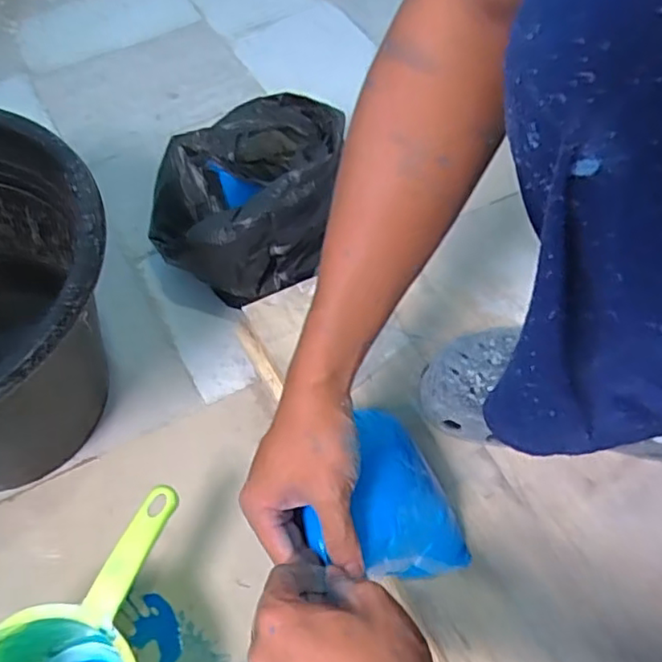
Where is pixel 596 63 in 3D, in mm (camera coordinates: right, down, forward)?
(85, -88, 228)

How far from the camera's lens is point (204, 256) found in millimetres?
644

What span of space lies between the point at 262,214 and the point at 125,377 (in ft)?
0.81

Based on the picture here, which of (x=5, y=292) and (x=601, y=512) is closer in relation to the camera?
(x=601, y=512)

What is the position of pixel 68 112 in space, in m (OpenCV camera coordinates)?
(-0.395, -0.325, 0.895)

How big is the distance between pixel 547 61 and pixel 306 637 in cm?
27.9

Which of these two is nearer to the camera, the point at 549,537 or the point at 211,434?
the point at 549,537

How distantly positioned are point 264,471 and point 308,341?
91mm

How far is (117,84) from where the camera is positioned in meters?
0.93

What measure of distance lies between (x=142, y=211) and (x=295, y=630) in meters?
0.64

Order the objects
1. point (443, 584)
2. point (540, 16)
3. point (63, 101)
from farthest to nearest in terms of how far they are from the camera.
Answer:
point (63, 101), point (443, 584), point (540, 16)

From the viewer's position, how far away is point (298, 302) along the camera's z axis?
65.6cm

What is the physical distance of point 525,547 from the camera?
53.9 cm

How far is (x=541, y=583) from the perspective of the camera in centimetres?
52.2

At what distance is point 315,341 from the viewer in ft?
1.30

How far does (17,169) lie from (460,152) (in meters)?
0.41

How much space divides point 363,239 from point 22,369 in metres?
0.24

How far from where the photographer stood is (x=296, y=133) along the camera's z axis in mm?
729

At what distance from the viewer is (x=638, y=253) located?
272 mm

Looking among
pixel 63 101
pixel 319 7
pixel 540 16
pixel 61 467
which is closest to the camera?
pixel 540 16

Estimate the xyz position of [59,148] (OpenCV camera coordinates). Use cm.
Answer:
(-23.3, -15.5, 50.7)

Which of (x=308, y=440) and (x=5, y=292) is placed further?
(x=5, y=292)

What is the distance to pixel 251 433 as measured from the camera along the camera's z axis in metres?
0.66
